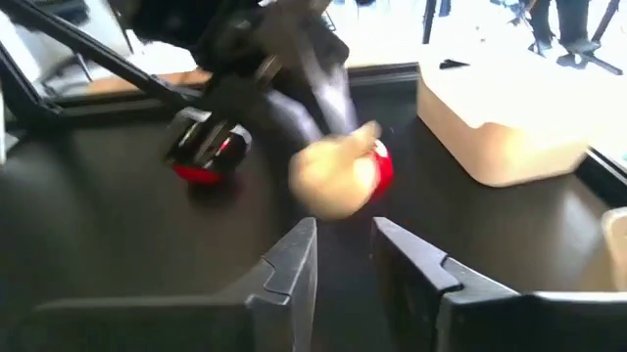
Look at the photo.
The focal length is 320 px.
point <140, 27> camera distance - 17 cm.
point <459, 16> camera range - 309 cm.
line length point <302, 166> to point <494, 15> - 352 cm.
